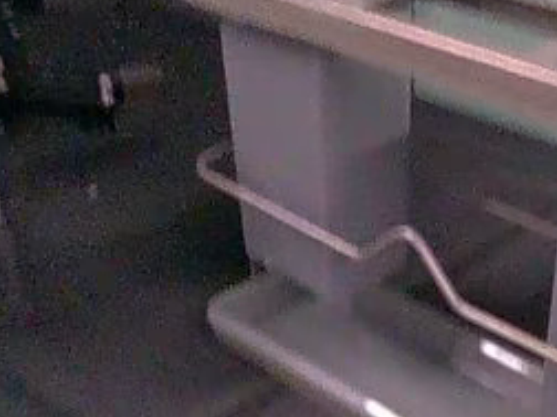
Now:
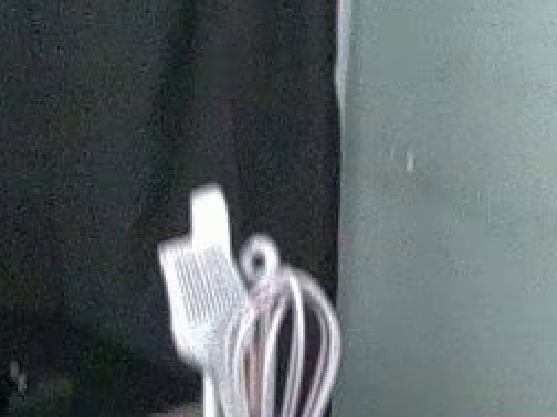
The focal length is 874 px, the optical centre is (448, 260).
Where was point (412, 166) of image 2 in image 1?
out of view
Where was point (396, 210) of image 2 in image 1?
out of view
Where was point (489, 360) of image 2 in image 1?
out of view
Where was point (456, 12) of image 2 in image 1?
out of view
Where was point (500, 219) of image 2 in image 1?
out of view
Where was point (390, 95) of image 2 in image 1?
out of view
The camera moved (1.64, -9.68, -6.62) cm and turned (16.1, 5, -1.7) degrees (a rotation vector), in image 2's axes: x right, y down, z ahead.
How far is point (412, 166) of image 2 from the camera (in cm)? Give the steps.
In image 1: out of view, so can't triangulate
Depth ≈ 96.2 cm
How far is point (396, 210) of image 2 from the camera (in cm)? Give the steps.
In image 1: out of view, so can't triangulate
Depth ≈ 98.6 cm
